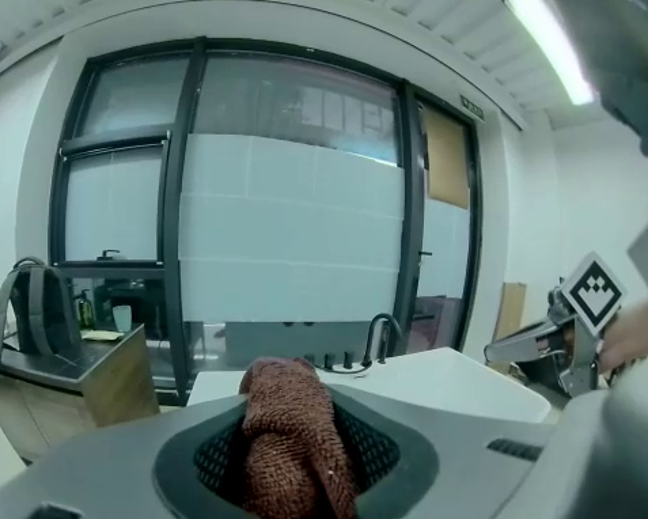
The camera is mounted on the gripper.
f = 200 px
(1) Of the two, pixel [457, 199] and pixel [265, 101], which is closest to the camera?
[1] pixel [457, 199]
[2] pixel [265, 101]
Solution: [2]
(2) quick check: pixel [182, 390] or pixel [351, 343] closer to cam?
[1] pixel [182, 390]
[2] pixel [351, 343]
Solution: [1]
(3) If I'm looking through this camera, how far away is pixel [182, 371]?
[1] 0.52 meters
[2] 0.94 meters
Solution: [2]
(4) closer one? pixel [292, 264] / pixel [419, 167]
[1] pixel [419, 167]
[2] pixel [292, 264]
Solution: [2]
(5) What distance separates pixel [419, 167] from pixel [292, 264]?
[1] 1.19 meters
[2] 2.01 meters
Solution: [1]
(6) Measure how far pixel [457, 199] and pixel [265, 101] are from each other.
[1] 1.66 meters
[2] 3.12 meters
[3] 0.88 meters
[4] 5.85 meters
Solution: [1]
